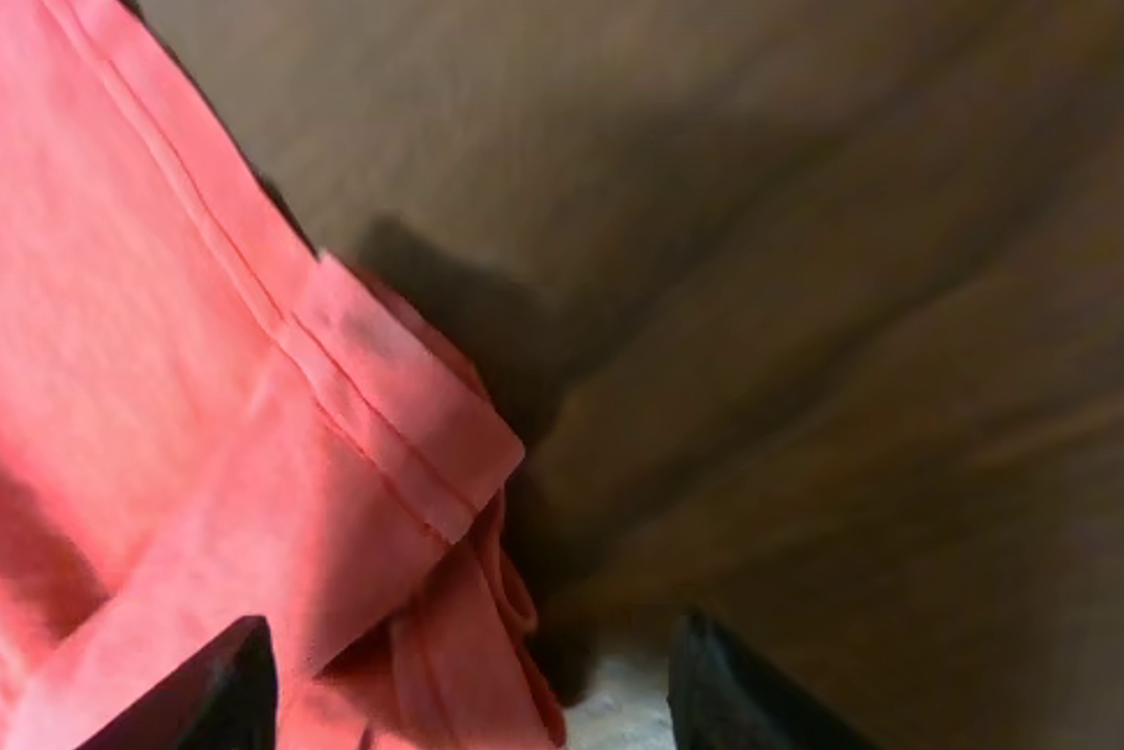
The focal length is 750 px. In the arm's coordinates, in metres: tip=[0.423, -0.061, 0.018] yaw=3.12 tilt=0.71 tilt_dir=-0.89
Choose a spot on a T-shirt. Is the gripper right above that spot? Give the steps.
T-shirt: pixel (112, 436)
Where the gripper would land: (533, 642)
Offset right in the image: about -0.109 m
Offset up in the image: about 0.034 m
Image right, in the arm's axes = (cos(yaw), sin(yaw)) = (cos(3.12), sin(3.12)) = (-1.000, 0.022)
Image up, in the arm's axes = (-sin(yaw), cos(yaw)) = (-0.022, -1.000)
Move = offset right * image right + offset up * image up = -0.109 * (-1.000, 0.022) + 0.034 * (-0.022, -1.000) = (0.108, -0.036) m
New position = tip + move = (0.423, -0.061) + (0.108, -0.036) = (0.531, -0.097) m
Distance to move = sqrt(0.108^2 + (-0.036)^2) = 0.114 m
Lined up (within 0.02 m)? 0.114 >= 0.02, so no
